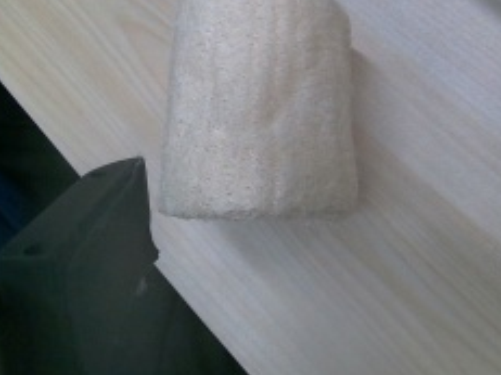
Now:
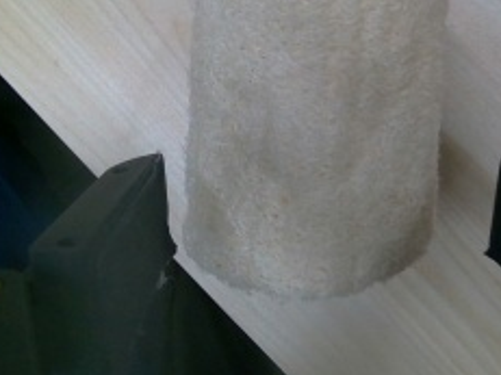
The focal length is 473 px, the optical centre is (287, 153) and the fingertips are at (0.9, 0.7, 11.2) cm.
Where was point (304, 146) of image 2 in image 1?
[236, 101]
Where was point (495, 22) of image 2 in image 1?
[401, 52]
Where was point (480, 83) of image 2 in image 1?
[395, 97]
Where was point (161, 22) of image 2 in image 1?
[162, 74]
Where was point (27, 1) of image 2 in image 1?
[65, 67]
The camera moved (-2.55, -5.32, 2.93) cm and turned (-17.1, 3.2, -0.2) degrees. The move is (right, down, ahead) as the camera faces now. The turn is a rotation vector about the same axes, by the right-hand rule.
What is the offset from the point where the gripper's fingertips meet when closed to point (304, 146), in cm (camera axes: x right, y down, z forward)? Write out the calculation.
In image 1: (236, 101)
Lens distortion: small
With the camera's turn undone = (236, 101) rotated by (17.1, -3.2, 0.2) degrees = (204, -53)
Shift in y = -53 - 146 = -199 px
Pixels from centre = -53 - 153 = -206 px
Depth = (focal length * move down - pixels from centre * move ahead) / shift = (473 * (-5.32) - (-206) * 2.93) / (-199) = (-2516.36 - (-603.58)) / (-199) = -1912.78 / (-199) = 9.6 cm
Right of the camera = (x - centre x) * depth / focal length = (304 - 287) * 9.6 / 473 = 0.3 cm
Down from the camera = (y - centre y) * depth / focal length = (146 - 153) * 9.6 / 473 = -0.1 cm
Offset = (right, down, depth) - fingertips = (0.3, -0.1, 9.6) - (0.9, 0.7, 11.2) = (-0.6, -0.8, -1.6) cm
Is that point where the fingertips would close? maybe
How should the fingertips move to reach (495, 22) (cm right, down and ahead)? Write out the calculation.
In image 1: (401, 52)
Lens distortion: small
With the camera's turn undone = (401, 52) rotated by (17.1, -3.2, 0.2) degrees = (386, -108)
Shift in y = -108 - 22 = -130 px
Pixels from centre = -108 - 153 = -261 px
Depth = (focal length * move down - pixels from centre * move ahead) / shift = (473 * (-5.32) - (-261) * 2.93) / (-130) = (-2516.36 - (-764.73)) / (-130) = -1751.63 / (-130) = 13.5 cm
Right of the camera = (x - centre x) * depth / focal length = (495 - 287) * 13.5 / 473 = 5.9 cm
Down from the camera = (y - centre y) * depth / focal length = (22 - 153) * 13.5 / 473 = -3.7 cm
Offset = (right, down, depth) - fingertips = (5.9, -3.7, 13.5) - (0.9, 0.7, 11.2) = (5.0, -4.4, 2.3) cm
Is that point where the fingertips would close? no
